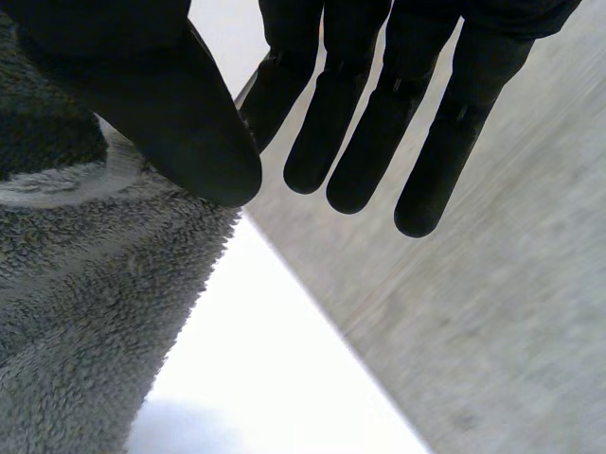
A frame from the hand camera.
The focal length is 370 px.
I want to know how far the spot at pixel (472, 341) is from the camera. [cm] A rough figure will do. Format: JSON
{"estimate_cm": 53}
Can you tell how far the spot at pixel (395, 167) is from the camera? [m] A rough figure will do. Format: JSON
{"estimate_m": 0.63}
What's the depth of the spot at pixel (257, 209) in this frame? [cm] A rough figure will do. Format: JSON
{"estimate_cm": 80}
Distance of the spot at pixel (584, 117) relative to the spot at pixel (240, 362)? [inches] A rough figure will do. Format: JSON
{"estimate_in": 21}
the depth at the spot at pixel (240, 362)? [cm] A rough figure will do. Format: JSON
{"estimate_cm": 42}
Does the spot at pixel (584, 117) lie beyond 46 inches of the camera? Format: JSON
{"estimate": false}
